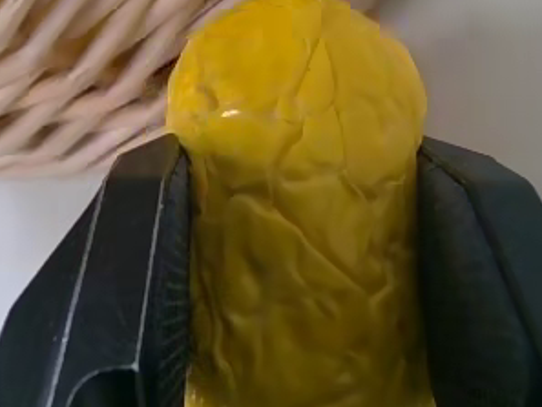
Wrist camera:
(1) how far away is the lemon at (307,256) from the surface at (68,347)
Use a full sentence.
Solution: The vector from the surface at (68,347) to the lemon at (307,256) has a length of 2.8 centimetres.
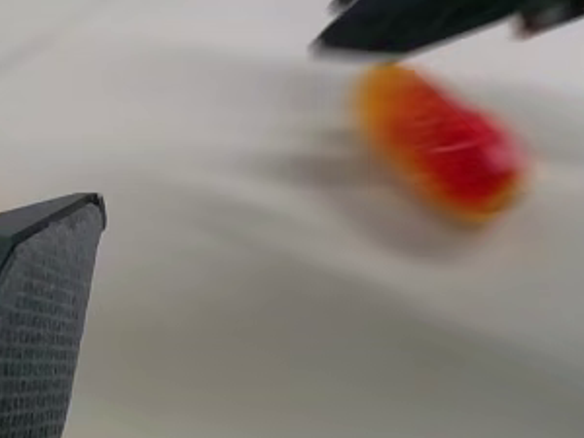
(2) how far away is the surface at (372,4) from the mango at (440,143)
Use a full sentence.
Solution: The vector from the mango at (440,143) to the surface at (372,4) has a length of 9.1 centimetres.
